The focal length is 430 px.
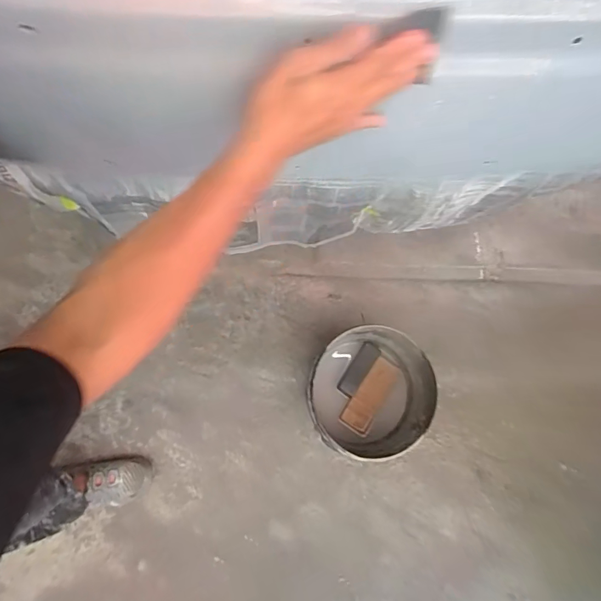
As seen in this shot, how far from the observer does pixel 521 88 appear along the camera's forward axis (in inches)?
17.24

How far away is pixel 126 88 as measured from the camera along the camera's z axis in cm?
43.5

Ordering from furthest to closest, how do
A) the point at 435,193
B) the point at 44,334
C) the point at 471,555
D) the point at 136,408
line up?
the point at 136,408
the point at 471,555
the point at 435,193
the point at 44,334

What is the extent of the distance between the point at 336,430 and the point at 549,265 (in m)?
0.910

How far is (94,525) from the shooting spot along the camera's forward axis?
46.30 inches

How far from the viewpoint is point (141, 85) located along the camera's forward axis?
0.429 m

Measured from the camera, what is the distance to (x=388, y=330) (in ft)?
3.467

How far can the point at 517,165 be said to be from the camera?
0.577 meters

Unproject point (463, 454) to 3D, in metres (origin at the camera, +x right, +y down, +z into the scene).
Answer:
(0.477, 0.453, 1.248)

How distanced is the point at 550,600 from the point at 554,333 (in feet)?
2.359

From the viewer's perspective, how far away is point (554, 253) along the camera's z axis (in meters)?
1.444

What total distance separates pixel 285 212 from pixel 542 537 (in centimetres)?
108.9

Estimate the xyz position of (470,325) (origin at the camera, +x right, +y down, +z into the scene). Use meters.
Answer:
(0.542, 0.080, 1.362)

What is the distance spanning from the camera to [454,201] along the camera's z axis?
80.4cm

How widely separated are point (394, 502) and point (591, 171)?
0.962 meters

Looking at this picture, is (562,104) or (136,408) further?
(136,408)

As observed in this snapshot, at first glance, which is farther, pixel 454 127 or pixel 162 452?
pixel 162 452

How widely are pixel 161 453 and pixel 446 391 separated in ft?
2.887

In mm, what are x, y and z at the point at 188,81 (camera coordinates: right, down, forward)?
(-108, -212, 418)

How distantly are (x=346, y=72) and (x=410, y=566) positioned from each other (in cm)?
124.1

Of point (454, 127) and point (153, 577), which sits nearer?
point (454, 127)

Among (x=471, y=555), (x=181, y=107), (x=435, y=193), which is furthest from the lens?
(x=471, y=555)

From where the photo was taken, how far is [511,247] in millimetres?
1453
